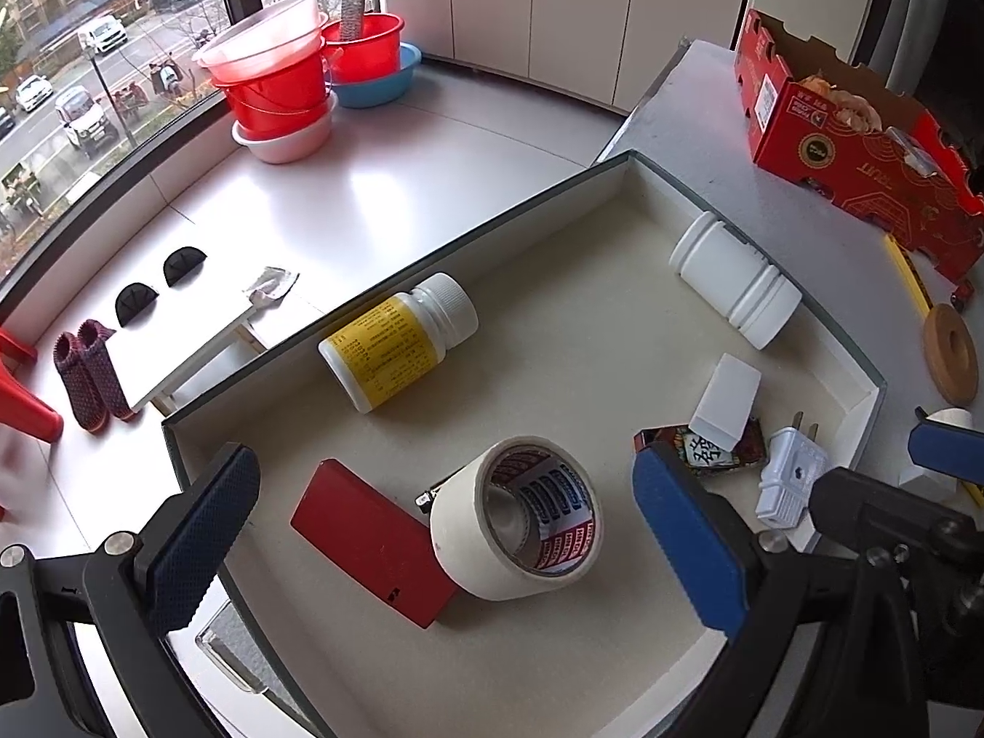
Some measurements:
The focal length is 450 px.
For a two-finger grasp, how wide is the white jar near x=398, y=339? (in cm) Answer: That'd be about 3.3 cm.
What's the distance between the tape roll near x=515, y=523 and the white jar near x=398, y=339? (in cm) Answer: Somewhere around 8.5 cm.
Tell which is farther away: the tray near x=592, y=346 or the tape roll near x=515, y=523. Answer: It would be the tray.
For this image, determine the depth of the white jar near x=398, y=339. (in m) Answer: The white jar near x=398, y=339 sits about 0.173 m away.
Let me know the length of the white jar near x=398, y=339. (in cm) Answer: around 6.2 cm
